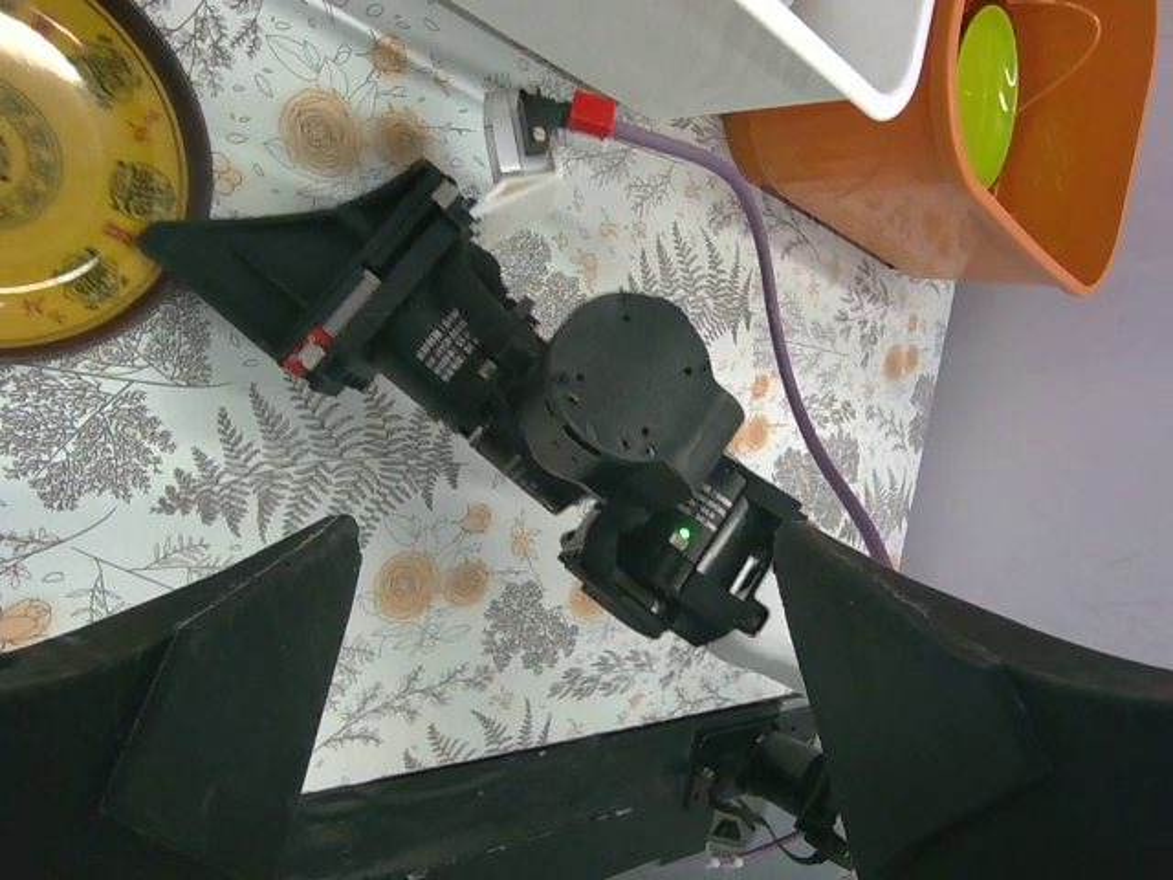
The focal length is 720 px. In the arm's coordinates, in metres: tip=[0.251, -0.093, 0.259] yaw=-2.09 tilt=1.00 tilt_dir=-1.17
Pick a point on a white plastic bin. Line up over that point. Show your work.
White plastic bin: pixel (666, 55)
Spot straight below the gripper: (210, 429)
Offset right in the image ≈ 0.187 m
Offset up in the image ≈ 0.177 m
Image right, in the arm's axes = (cos(yaw), sin(yaw)) = (cos(-2.09), sin(-2.09)) = (-0.496, -0.868)
Image up, in the arm's axes = (-sin(yaw), cos(yaw)) = (0.868, -0.496)
Move = offset right × image right + offset up × image up = 0.187 × (-0.496, -0.868) + 0.177 × (0.868, -0.496) = (0.061, -0.250) m
Target = tip + move = (0.251, -0.093) + (0.061, -0.250) = (0.312, -0.343) m
Distance to move = √(0.061² + (-0.250)²) = 0.257 m
Lined up before moving (within 0.02 m)? 0.257 ≥ 0.02, so no
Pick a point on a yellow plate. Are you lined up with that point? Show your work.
Yellow plate: pixel (103, 138)
Spot straight below the gripper: (210, 429)
Offset right in the image ≈ -0.034 m
Offset up in the image ≈ 0.119 m
Image right, in the arm's axes = (cos(yaw), sin(yaw)) = (cos(-2.09), sin(-2.09)) = (-0.496, -0.868)
Image up, in the arm's axes = (-sin(yaw), cos(yaw)) = (0.868, -0.496)
Move = offset right × image right + offset up × image up = -0.034 × (-0.496, -0.868) + 0.119 × (0.868, -0.496) = (0.120, -0.030) m
Target = tip + move = (0.251, -0.093) + (0.120, -0.030) = (0.371, -0.123) m
Distance to move = √(0.120² + (-0.030)²) = 0.124 m
Lined up (within 0.02 m)? 0.124 ≥ 0.02, so no
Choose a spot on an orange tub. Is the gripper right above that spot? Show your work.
Orange tub: pixel (893, 184)
Spot straight below the gripper: (210, 429)
Offset right in the image ≈ 0.378 m
Offset up in the image ≈ 0.141 m
Image right, in the arm's axes = (cos(yaw), sin(yaw)) = (cos(-2.09), sin(-2.09)) = (-0.496, -0.868)
Image up, in the arm's axes = (-sin(yaw), cos(yaw)) = (0.868, -0.496)
Move = offset right × image right + offset up × image up = 0.378 × (-0.496, -0.868) + 0.141 × (0.868, -0.496) = (-0.065, -0.398) m
Target = tip + move = (0.251, -0.093) + (-0.065, -0.398) = (0.186, -0.491) m
Distance to move = √((-0.065)² + (-0.398)²) = 0.403 m
Lined up (within 0.02 m)? 0.403 ≥ 0.02, so no
